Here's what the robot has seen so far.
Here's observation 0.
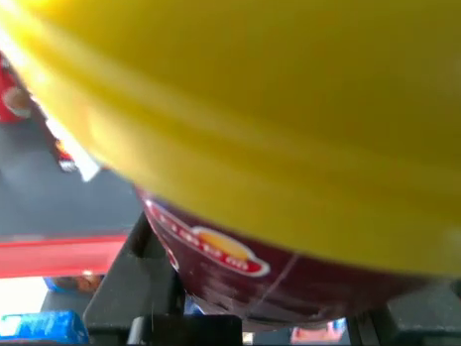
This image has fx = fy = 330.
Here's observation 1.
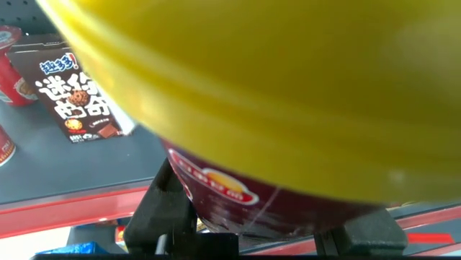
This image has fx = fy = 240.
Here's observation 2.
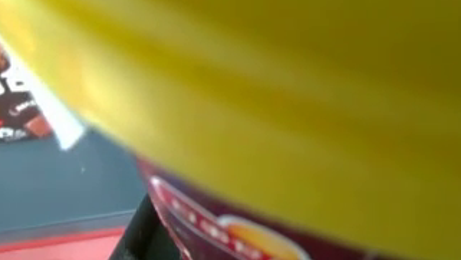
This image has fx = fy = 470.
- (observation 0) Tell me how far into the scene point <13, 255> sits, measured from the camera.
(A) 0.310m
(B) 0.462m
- A
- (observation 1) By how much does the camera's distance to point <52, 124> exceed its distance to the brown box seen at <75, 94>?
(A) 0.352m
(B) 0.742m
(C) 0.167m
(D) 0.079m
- D
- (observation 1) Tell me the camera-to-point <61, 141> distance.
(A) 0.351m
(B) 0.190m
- A
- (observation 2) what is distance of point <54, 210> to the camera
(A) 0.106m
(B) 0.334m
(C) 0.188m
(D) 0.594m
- B
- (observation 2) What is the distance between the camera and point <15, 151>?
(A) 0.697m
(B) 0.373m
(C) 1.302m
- B
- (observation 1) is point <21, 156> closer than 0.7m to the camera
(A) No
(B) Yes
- B
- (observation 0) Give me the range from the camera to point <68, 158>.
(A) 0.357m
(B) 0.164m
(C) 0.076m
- A
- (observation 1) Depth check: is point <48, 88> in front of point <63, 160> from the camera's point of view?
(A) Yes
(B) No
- A
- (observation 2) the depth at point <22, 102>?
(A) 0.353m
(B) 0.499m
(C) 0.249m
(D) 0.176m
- A
